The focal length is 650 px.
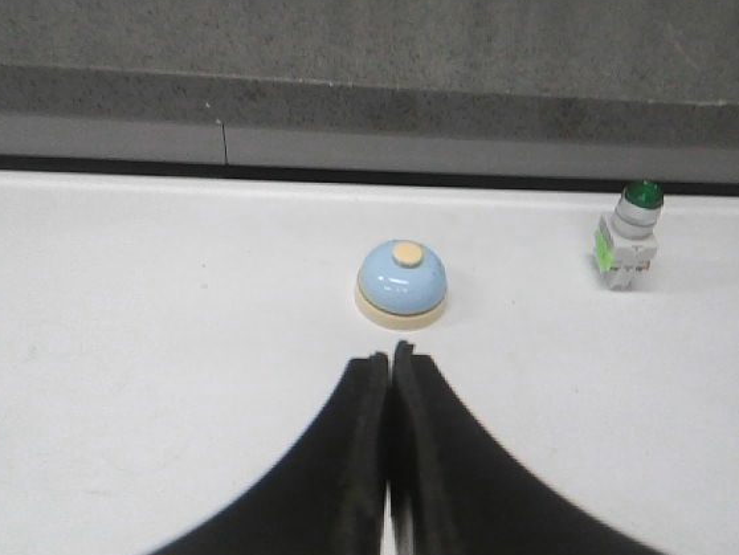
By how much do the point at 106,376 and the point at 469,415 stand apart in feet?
1.12

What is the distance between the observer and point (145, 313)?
0.42 m

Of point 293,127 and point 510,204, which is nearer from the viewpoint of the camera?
point 293,127

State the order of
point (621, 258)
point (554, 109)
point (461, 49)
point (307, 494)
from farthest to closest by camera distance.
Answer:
point (461, 49) > point (554, 109) > point (621, 258) > point (307, 494)

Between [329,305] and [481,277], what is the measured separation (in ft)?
0.37

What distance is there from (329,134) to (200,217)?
11.5 centimetres

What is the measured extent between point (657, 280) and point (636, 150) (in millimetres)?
110

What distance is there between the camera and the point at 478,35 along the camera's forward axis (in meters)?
0.53

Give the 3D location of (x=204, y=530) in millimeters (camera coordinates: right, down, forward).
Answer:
(-16, 25, 67)

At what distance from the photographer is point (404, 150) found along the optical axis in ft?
1.69

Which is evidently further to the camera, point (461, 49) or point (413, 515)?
point (461, 49)

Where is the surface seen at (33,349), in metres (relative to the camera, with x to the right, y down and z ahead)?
(-0.200, 0.042, 0.399)

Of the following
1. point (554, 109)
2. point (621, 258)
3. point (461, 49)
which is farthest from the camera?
point (461, 49)

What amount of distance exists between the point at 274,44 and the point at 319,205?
126 mm

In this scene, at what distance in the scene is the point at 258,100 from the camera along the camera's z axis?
46.2 cm

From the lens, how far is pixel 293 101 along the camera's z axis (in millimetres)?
464

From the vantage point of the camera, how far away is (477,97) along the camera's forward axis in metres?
0.47

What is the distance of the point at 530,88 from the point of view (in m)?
0.47

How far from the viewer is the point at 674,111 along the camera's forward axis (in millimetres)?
477

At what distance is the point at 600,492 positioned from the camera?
0.36m

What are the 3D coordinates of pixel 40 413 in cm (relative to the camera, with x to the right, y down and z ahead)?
(-18.1, 7.5, 37.1)

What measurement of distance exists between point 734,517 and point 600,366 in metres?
0.11
